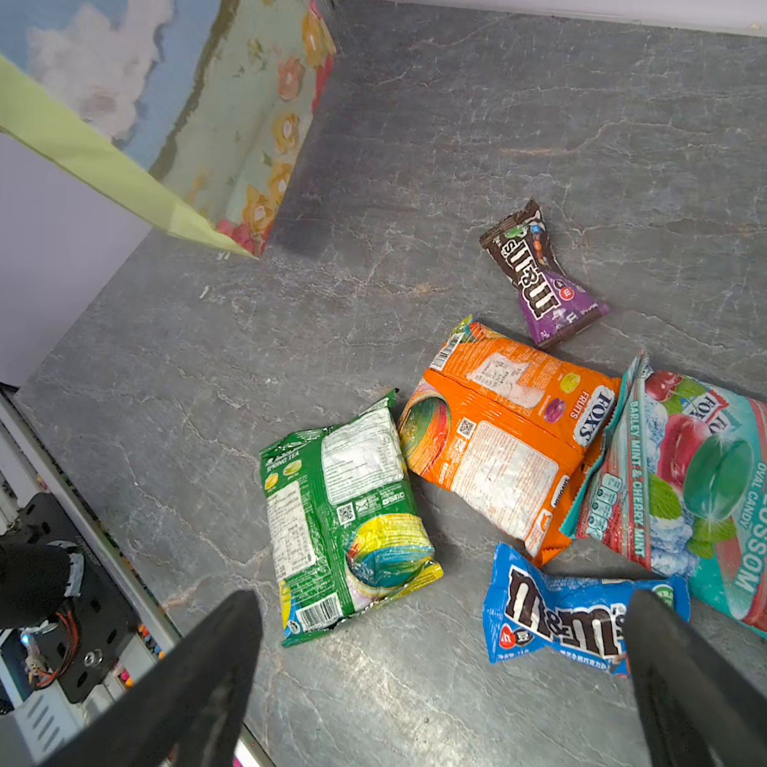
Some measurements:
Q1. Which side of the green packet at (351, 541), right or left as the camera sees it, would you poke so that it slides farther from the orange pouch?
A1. right

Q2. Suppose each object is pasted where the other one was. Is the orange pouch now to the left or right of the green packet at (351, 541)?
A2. left

